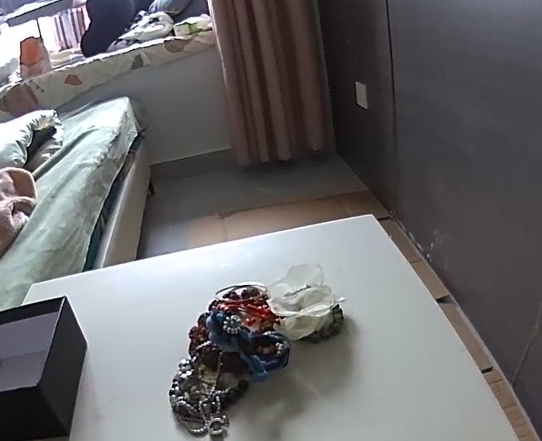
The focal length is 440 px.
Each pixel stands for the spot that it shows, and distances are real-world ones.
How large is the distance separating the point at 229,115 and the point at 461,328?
1222mm

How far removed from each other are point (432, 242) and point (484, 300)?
0.282m

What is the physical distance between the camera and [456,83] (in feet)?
2.859

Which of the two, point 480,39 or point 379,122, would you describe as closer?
point 480,39

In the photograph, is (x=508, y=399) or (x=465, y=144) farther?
(x=465, y=144)

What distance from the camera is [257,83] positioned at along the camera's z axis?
67.11 inches

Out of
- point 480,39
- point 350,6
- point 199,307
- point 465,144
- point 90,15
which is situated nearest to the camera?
point 199,307

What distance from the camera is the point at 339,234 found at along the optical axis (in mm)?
495

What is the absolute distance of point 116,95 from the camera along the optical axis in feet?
5.785

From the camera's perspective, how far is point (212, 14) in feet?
5.161

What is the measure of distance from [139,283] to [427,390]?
31.9 cm

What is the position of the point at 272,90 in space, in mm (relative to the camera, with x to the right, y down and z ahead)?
(15, -527, 1726)

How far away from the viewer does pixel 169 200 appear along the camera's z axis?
1774 millimetres

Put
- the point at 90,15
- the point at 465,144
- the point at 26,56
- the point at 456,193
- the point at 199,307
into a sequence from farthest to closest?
the point at 90,15
the point at 26,56
the point at 456,193
the point at 465,144
the point at 199,307

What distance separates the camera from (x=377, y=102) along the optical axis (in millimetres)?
1374

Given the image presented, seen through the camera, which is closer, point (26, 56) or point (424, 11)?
point (424, 11)

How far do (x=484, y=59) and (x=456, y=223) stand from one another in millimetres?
404

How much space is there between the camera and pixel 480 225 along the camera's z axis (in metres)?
0.877

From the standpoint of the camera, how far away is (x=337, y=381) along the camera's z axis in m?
0.307

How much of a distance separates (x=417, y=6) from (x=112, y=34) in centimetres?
146.4

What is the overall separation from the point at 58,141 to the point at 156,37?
915 mm

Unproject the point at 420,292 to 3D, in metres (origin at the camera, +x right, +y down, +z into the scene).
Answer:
(0.137, 0.060, 0.385)

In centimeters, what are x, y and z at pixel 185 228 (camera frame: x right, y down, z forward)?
(-29.9, 2.3, 154.2)
